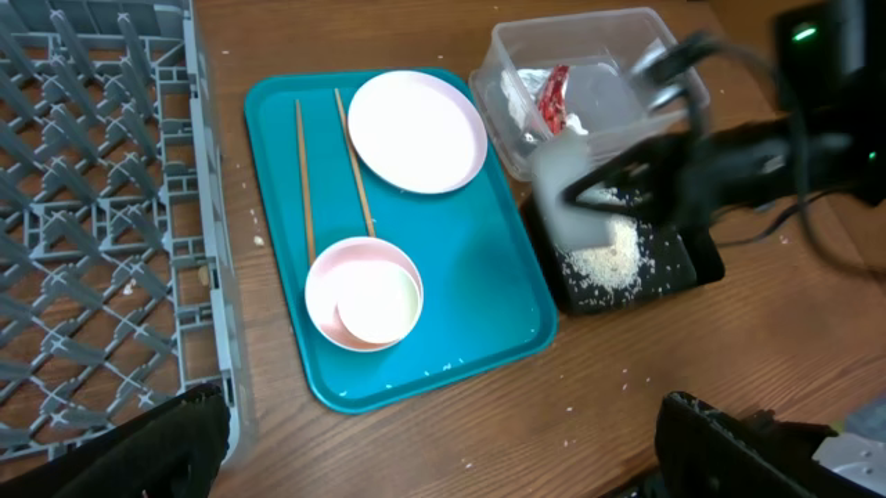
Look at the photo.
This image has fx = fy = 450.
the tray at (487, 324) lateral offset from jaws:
right: 5.2cm
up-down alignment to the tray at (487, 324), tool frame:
down: 24.4cm
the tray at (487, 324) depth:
53.7cm
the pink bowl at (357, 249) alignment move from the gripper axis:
left: 9.1cm and down: 13.5cm
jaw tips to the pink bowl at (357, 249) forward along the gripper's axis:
35.3cm
